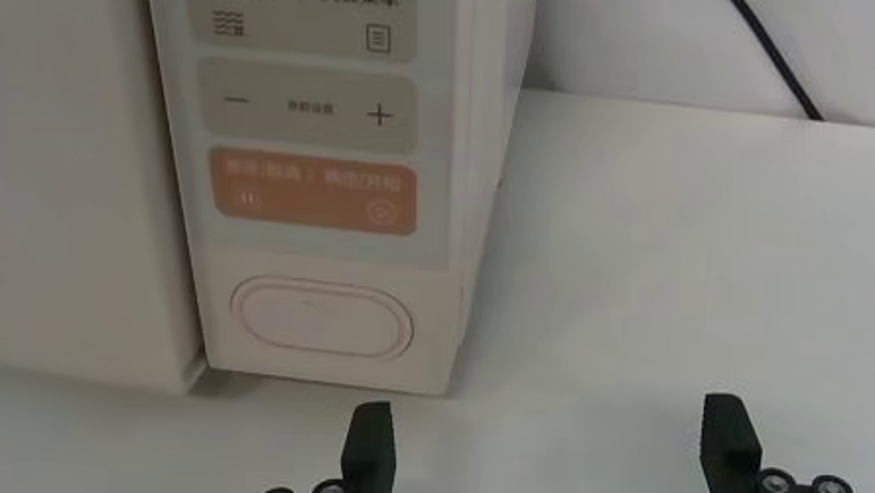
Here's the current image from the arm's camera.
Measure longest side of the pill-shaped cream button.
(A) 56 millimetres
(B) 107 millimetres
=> A
